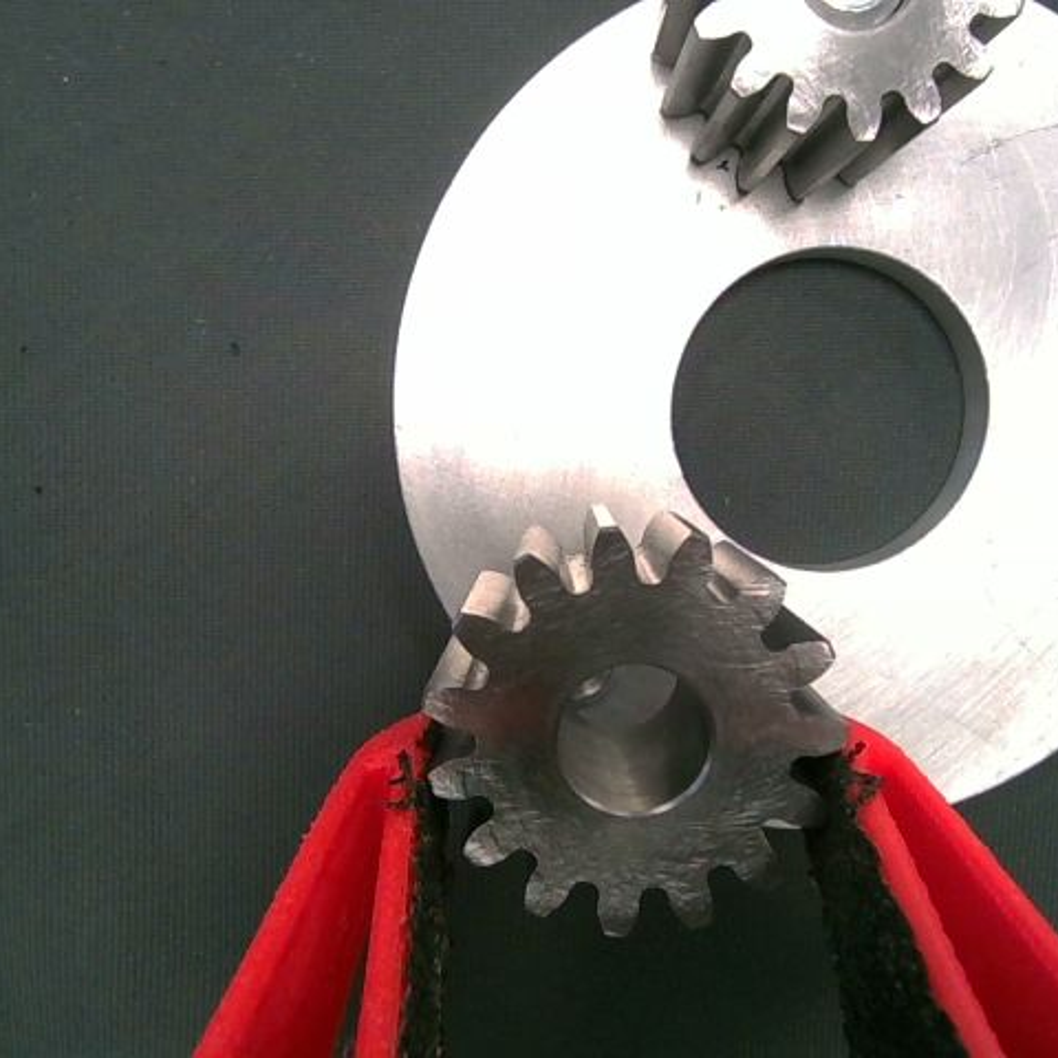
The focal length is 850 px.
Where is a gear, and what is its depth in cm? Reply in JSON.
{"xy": [635, 787], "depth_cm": 8.7}
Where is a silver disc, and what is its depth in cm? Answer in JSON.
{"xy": [1052, 219], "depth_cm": 12.9}
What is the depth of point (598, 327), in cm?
13.0
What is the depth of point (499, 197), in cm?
12.7
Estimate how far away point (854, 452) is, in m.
0.138
